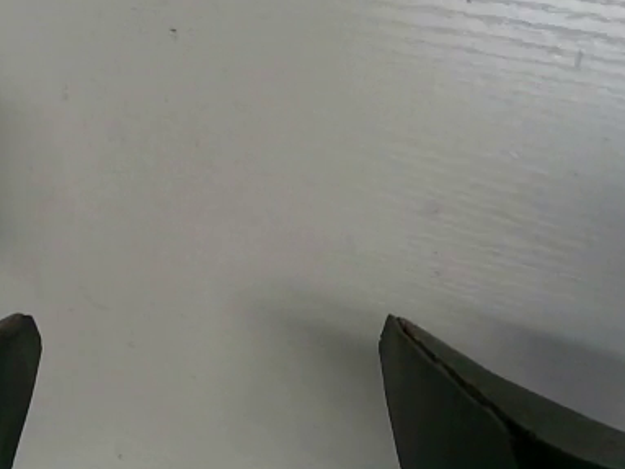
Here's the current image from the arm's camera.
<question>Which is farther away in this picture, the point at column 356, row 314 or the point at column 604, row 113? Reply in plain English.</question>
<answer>The point at column 356, row 314.</answer>
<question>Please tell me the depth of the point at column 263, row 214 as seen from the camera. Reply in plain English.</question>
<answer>The camera is 9.9in from the point at column 263, row 214.</answer>
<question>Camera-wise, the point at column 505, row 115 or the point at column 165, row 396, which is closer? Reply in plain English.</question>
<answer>The closer one is the point at column 505, row 115.</answer>
